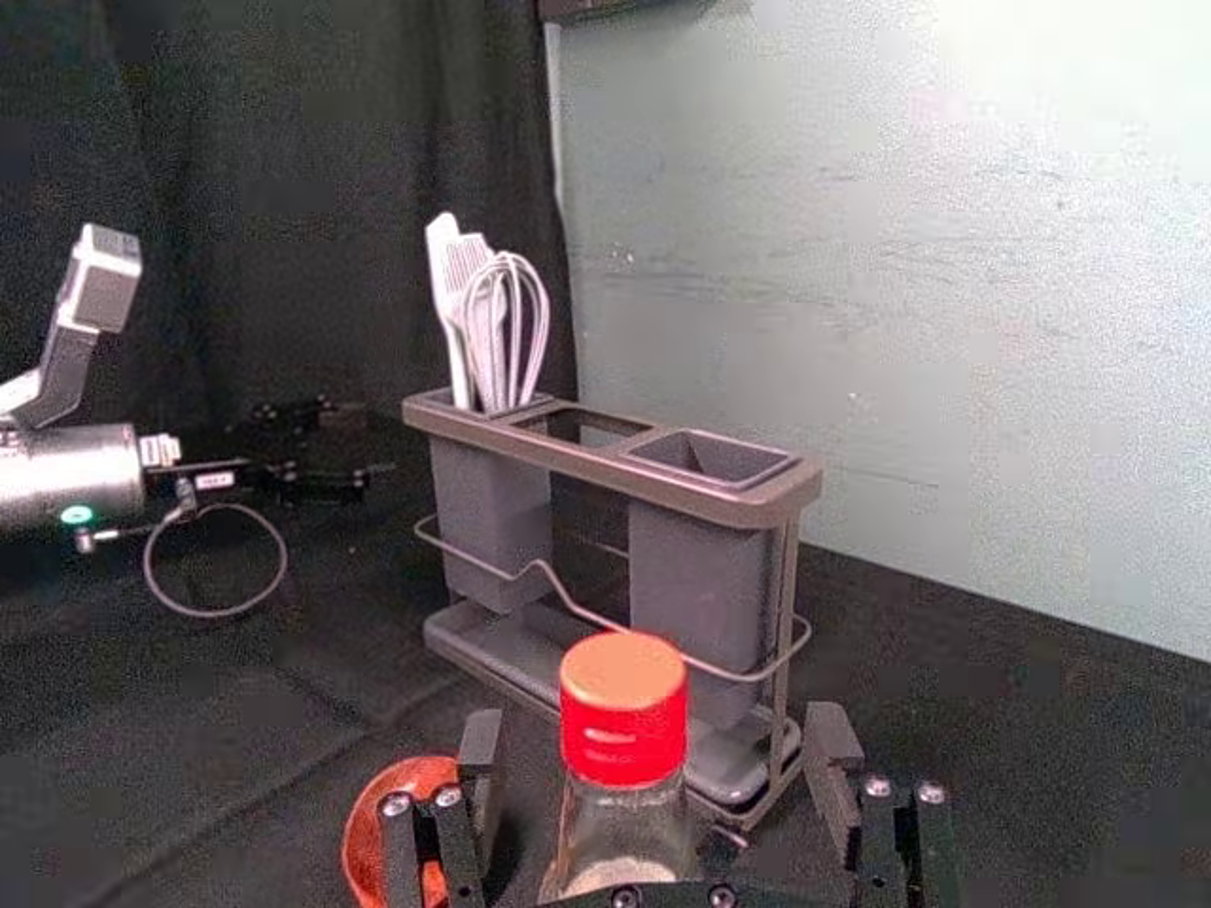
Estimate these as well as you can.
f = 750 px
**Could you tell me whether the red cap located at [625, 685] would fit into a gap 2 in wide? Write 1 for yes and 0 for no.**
1

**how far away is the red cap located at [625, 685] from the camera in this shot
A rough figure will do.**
6 in

